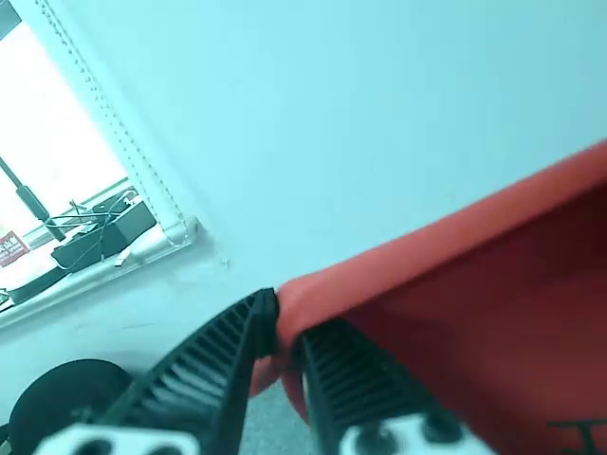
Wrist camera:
[request] Find the depth of the blind at pixel (115,142).
[reply] That's 627 mm.
[request] Point (294,264) closer than point (155,379)? Reply YES or NO.
[reply] NO
[request] Judging from the image, how far is point (294,264) from the blind at pixel (115,142)?
[reply] 320 mm
[request] the depth at point (372,368)?
[reply] Maybe 97 mm.
[request] How far is point (83,374) from where the picture was taken?
[reply] 743 mm.
